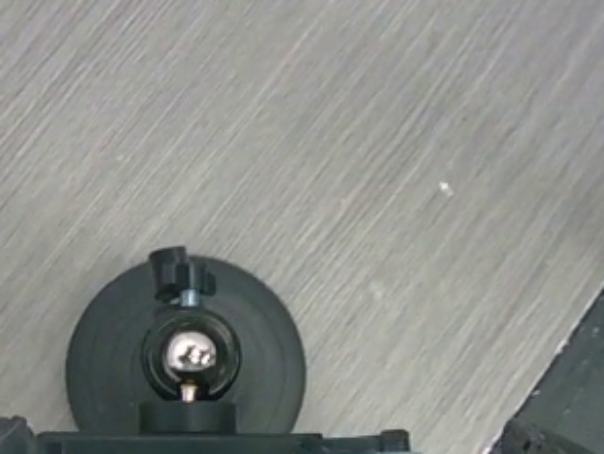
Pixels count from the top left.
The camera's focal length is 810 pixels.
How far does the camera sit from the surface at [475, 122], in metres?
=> 0.430
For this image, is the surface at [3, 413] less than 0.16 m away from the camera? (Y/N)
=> N
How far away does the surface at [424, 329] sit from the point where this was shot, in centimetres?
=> 40.1
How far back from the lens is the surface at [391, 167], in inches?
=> 16.4
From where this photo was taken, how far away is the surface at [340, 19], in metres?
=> 0.431
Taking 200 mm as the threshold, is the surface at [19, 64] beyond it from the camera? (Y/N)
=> Y
